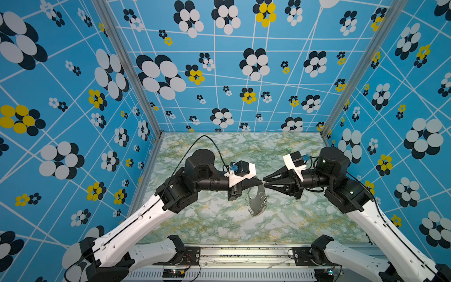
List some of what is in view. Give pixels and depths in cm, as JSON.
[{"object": "aluminium base rail", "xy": [269, 264], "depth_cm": 73.3}]
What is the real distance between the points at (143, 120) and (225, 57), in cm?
61.5
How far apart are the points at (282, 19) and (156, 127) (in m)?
0.957
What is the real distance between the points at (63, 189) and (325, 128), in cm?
139.2
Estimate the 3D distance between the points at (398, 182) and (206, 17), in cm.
106.8
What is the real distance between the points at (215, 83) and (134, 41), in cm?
42.7
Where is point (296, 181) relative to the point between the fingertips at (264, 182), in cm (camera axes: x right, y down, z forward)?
8.4, -0.9, -4.1
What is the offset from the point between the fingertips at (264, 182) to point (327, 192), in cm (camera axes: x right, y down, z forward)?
16.4, 1.8, -5.6
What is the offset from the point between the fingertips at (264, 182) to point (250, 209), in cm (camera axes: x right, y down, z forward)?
-2.9, 12.8, 12.2
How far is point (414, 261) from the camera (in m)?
0.379
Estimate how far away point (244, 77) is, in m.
0.960
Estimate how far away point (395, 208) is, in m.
0.725
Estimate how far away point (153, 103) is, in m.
1.080
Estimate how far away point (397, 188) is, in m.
0.723
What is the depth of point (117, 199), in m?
0.838
